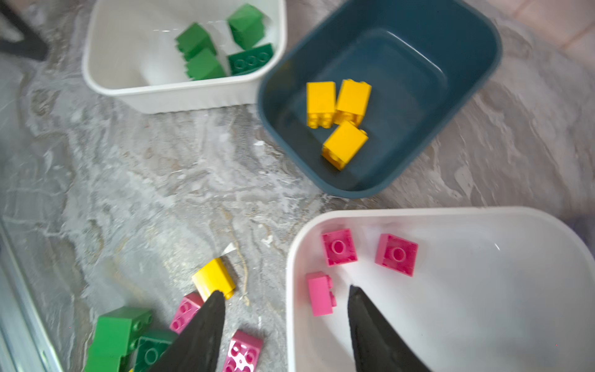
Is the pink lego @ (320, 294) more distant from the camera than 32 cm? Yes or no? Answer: No.
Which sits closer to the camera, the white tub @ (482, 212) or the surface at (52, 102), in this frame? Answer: The white tub @ (482, 212).
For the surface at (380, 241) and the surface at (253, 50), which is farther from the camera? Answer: The surface at (253, 50).
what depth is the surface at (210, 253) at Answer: Approx. 25.2 cm.
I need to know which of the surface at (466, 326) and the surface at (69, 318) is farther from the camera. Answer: The surface at (69, 318).
